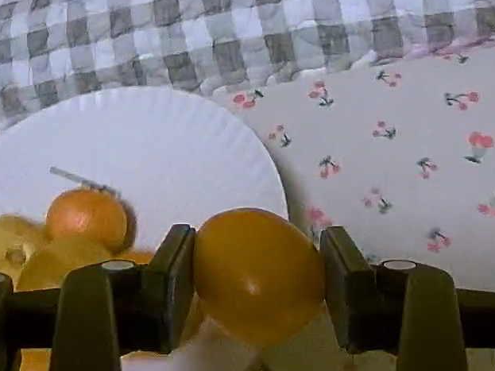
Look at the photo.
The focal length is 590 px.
closer to viewer the yellow fruit @ (255, 268) vs the white plate @ (172, 150):
the yellow fruit
required jaw opening for the yellow fruit @ (255, 268):
32 millimeters
the white plate @ (172, 150) ↔ the yellow fruit @ (255, 268) distance:
163 millimeters
